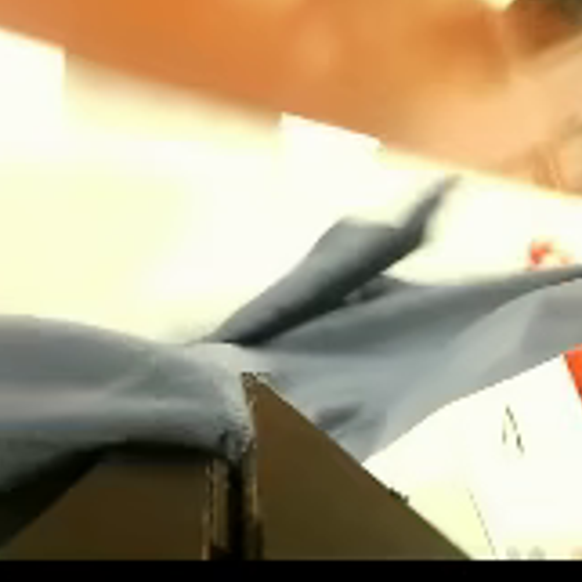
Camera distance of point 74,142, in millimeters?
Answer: Roughly 687 millimeters from the viewpoint.
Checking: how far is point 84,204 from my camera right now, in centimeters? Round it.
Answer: About 68 centimeters.
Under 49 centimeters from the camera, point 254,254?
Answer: nope
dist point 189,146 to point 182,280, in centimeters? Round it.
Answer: The distance is about 14 centimeters.
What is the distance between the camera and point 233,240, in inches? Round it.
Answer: Around 32 inches.
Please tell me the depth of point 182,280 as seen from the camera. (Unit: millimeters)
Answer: Around 744 millimeters.
